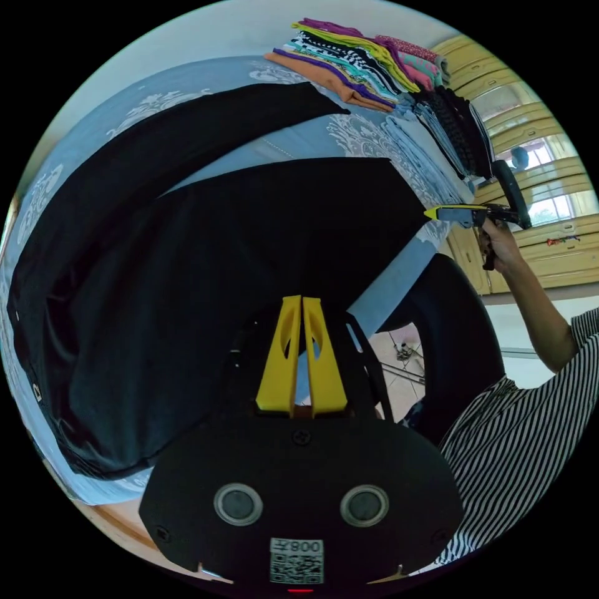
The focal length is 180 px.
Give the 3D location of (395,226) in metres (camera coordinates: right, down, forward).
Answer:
(0.246, -0.207, 0.402)

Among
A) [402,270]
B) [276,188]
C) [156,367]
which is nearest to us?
[156,367]

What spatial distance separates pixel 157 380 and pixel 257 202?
35.1 cm

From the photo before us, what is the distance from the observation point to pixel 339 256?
1.112 feet

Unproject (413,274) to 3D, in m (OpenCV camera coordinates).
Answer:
(0.310, -0.085, 0.430)

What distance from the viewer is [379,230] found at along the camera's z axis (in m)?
0.382

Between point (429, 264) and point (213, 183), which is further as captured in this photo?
point (429, 264)

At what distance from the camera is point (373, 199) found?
0.386m

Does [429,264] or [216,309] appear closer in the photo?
[216,309]

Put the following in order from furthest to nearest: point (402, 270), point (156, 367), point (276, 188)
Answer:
point (402, 270)
point (276, 188)
point (156, 367)

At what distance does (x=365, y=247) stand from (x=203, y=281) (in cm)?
33.1

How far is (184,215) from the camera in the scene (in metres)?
0.236

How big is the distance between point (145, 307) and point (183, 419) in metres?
0.187

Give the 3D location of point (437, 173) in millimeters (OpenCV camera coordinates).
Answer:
(580, -567, 489)

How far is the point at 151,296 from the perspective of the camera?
0.212 metres

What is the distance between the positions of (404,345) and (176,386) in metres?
1.566

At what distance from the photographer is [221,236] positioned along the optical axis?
0.260 metres

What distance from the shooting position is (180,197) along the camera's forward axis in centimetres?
23.6

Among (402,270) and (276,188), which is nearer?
(276,188)

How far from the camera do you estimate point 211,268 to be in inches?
9.88

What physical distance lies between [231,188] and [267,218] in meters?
0.095

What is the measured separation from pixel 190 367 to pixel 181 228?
0.737ft

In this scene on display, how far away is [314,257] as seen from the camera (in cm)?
31.8
